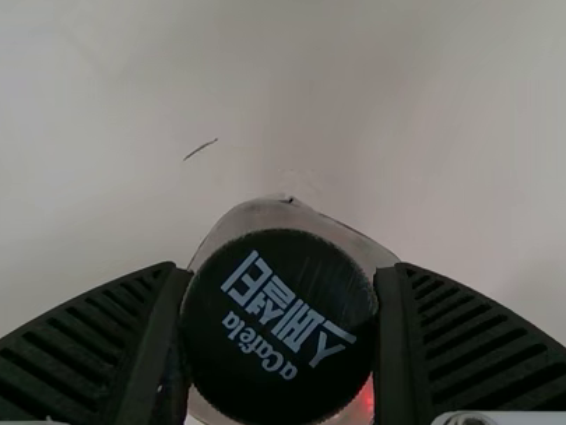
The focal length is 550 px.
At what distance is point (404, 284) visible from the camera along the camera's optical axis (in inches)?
4.52

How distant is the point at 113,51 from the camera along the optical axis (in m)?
0.339

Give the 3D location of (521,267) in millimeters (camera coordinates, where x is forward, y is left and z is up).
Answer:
(302, -137, -32)

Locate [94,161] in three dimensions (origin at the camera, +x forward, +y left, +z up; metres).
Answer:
(0.322, 0.108, 0.029)

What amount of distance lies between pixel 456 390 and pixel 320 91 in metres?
0.268

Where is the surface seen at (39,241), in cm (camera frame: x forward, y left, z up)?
(31.1, 13.4, -1.6)

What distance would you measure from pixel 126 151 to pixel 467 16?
0.227 meters

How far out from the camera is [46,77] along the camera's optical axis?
1.099 feet

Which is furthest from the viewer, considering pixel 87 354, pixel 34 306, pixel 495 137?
pixel 495 137

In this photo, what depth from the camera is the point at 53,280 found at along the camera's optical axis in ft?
1.001

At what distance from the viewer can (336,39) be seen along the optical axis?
339mm

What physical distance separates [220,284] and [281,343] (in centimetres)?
1.6

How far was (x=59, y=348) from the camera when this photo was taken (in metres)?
0.094

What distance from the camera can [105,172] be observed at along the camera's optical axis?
0.320m

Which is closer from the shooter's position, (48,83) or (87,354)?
(87,354)

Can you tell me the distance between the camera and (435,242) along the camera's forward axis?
1.006 ft

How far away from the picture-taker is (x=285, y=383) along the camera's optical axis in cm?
10.4

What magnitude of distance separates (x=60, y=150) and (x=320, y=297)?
0.856 ft

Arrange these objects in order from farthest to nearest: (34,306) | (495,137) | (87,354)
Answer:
(495,137) > (34,306) > (87,354)

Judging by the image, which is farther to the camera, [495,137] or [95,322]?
[495,137]

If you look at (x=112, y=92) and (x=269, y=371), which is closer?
(x=269, y=371)

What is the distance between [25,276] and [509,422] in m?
0.293

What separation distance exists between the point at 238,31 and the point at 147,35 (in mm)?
55
